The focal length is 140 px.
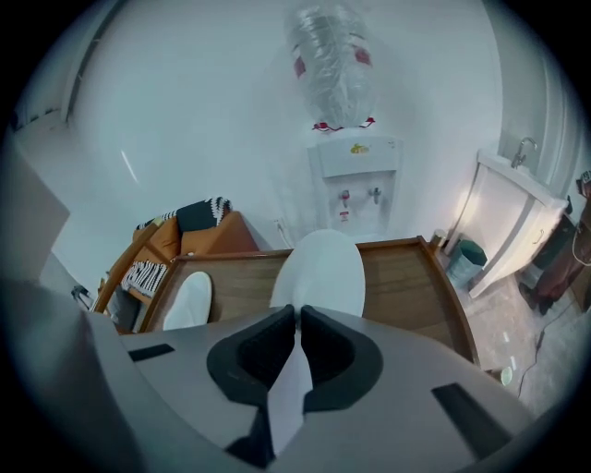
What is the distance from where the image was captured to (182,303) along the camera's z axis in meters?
0.24

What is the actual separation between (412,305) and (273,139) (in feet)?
2.53

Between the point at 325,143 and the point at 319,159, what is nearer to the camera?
the point at 325,143

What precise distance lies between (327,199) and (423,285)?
0.38 metres

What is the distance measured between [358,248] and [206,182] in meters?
0.95

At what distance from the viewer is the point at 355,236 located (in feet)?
1.89

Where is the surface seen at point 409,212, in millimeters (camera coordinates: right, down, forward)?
(698, -164, 727)

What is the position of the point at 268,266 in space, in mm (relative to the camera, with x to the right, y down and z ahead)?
(-61, 58, 279)

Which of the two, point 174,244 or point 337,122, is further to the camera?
point 174,244

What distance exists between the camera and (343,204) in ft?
1.57

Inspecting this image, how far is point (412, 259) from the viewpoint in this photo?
0.21 m

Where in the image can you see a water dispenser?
(355,181)

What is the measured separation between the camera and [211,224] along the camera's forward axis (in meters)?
0.84

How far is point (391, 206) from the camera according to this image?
17.64 inches

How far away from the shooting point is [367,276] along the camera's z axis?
0.703 ft

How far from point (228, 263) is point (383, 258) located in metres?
0.33

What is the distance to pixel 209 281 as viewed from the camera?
10.75 inches

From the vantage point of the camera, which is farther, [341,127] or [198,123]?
[198,123]
